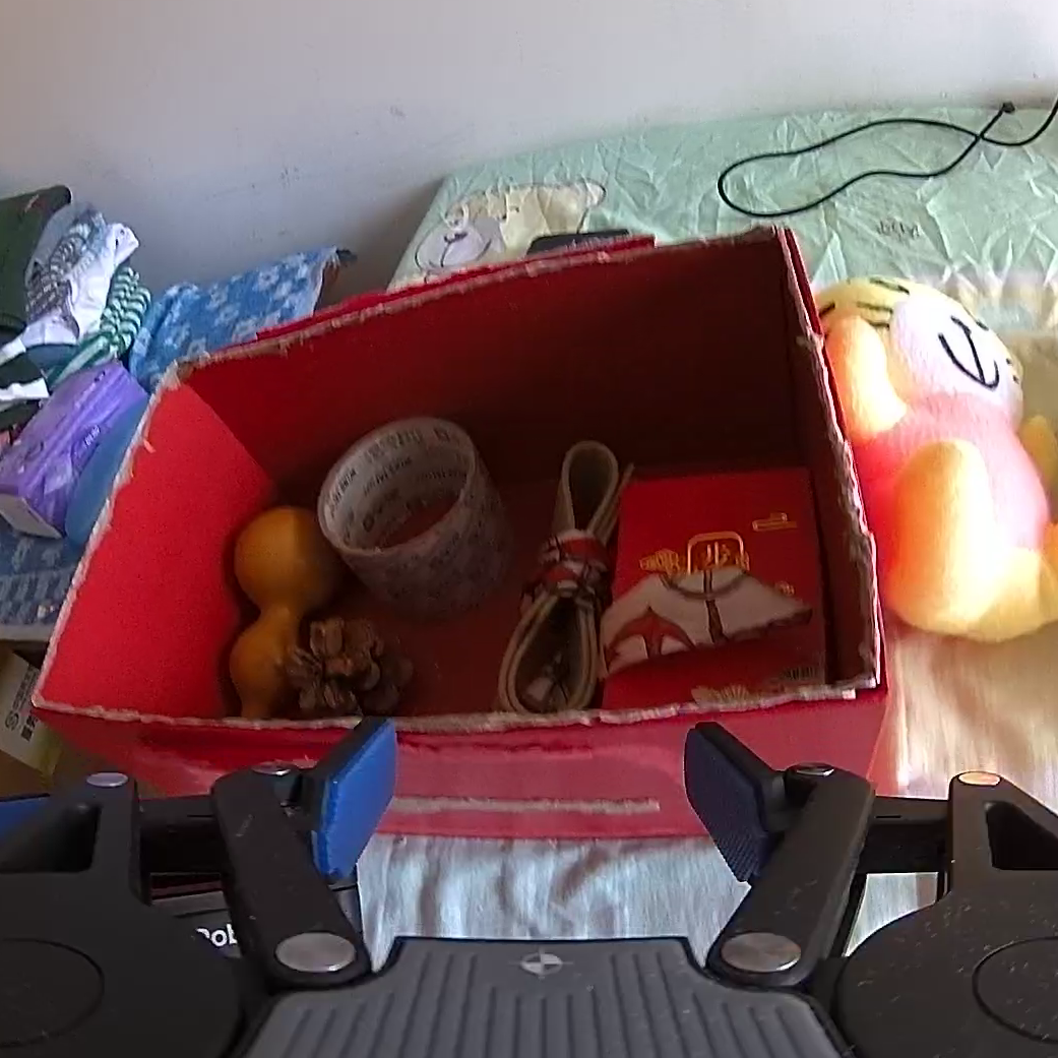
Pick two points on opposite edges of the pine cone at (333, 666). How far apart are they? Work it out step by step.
Physical size ≈ 5.5 cm
Edges: (287, 666), (410, 666)
Apparent size = 410 − 287 = 123 px
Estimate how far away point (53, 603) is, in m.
0.497
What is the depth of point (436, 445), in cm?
36.7
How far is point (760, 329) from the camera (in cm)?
29.7
